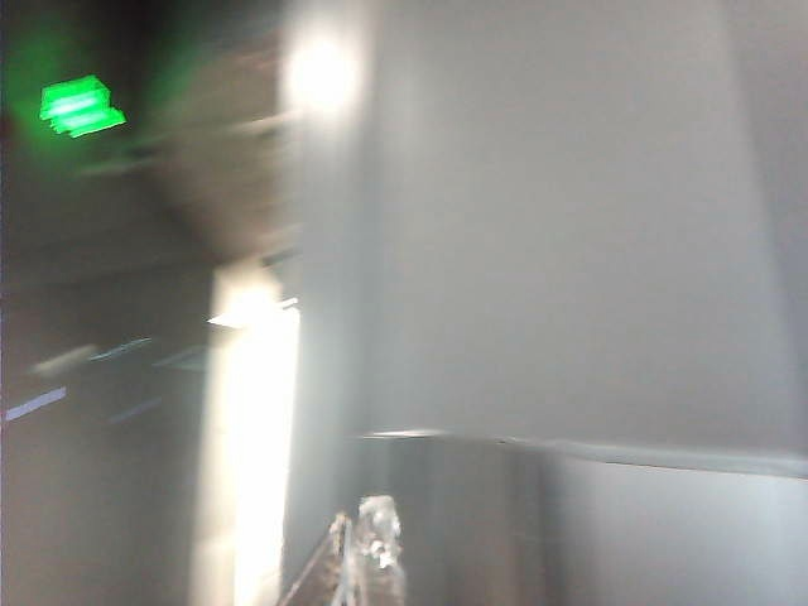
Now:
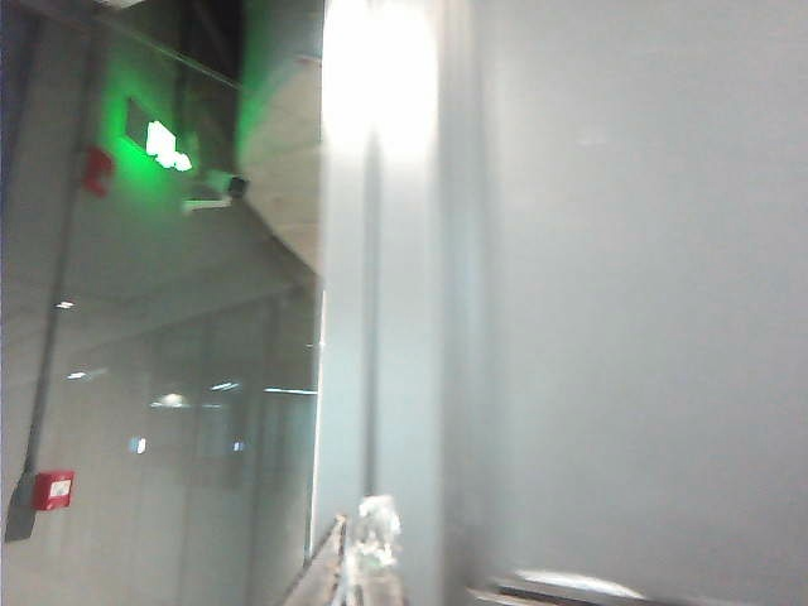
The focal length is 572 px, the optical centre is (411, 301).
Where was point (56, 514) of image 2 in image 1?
out of view
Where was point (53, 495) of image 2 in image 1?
out of view
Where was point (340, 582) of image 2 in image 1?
on the gripper
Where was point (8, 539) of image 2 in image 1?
out of view
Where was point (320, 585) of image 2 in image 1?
on the gripper
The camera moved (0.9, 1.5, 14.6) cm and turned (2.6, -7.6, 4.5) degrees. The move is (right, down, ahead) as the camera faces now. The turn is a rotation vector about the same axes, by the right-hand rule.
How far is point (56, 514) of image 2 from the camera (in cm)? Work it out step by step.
Same point in image 1: out of view, so can't triangulate
Estimated depth ≈ 149.7 cm
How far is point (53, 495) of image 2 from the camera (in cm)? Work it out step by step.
Same point in image 1: out of view, so can't triangulate
Estimated depth ≈ 149.5 cm
